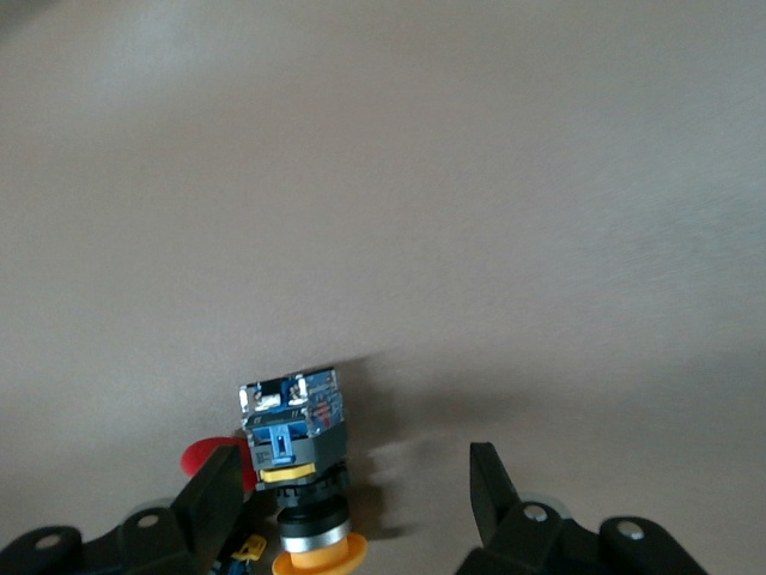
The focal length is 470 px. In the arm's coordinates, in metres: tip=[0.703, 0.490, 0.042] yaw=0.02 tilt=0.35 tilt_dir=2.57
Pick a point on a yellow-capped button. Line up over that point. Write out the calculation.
Yellow-capped button: at (292, 461)
Spot straight below the gripper: (389, 431)
Error right in the image ≈ -0.028 m
Error up in the image ≈ -0.004 m
Image right, in the arm's axes = (cos(yaw), sin(yaw)) = (cos(0.02), sin(0.02)) = (1.000, 0.020)
Image up, in the arm's axes = (-sin(yaw), cos(yaw)) = (-0.020, 1.000)
Move = error right * image right + error up * image up = -0.028 * (1.000, 0.020) + (-0.004) * (-0.020, 1.000) = (-0.028, -0.005) m
Target = tip + move = (0.703, 0.490) + (-0.028, -0.005) = (0.675, 0.485) m
Length of the move = sqrt((-0.028)^2 + (-0.005)^2) = 0.028 m
Lined up already (within 0.02 m)? 0.028 >= 0.02, so no
